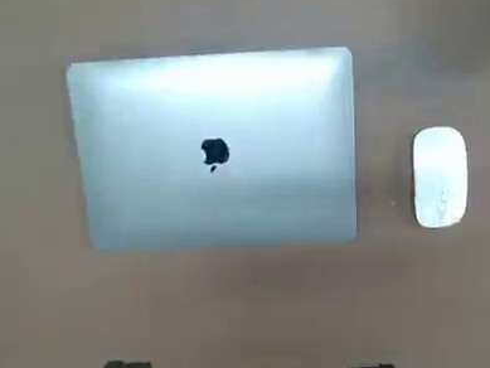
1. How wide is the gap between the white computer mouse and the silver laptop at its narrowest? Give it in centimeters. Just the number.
6.2
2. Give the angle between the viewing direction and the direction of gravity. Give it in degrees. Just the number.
10
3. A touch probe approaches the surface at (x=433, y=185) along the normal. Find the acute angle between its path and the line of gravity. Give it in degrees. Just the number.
1
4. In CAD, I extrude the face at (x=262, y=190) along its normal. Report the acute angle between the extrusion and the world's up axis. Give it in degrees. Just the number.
1
